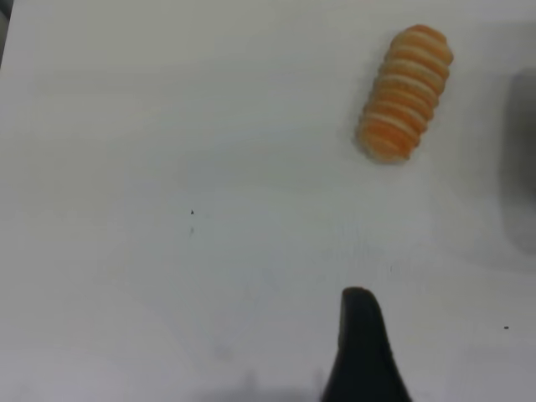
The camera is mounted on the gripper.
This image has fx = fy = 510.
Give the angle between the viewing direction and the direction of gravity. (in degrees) 20°.
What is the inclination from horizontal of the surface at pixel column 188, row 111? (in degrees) 0°.
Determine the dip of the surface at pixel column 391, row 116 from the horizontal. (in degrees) 8°.
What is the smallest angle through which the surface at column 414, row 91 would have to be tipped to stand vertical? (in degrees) 76°.
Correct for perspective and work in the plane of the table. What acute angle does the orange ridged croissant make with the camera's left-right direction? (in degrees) 66°.
